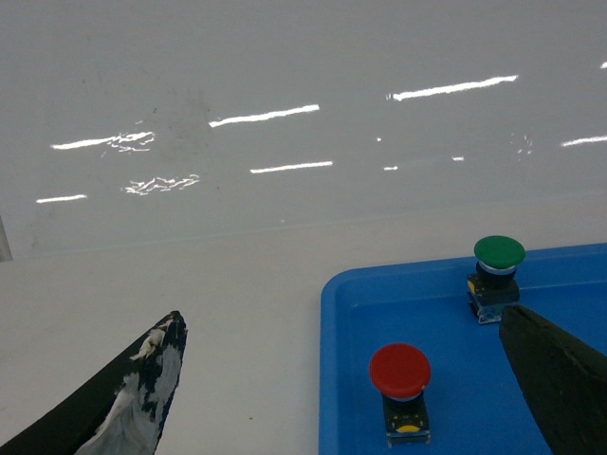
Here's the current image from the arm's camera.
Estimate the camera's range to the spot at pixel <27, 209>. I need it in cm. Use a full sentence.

The estimated depth of the spot at pixel <27, 209> from the camera is 58.0cm.

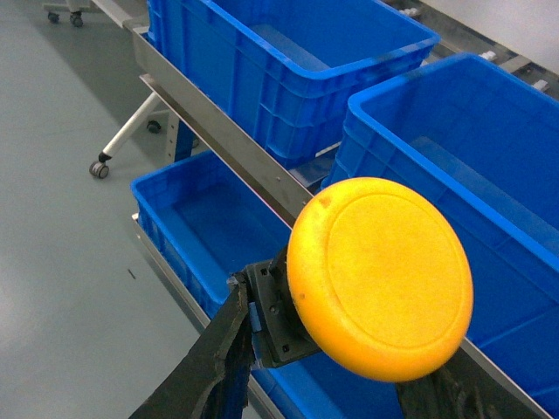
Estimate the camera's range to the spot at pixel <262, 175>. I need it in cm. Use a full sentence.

The estimated depth of the spot at pixel <262, 175> from the camera is 54.7cm.

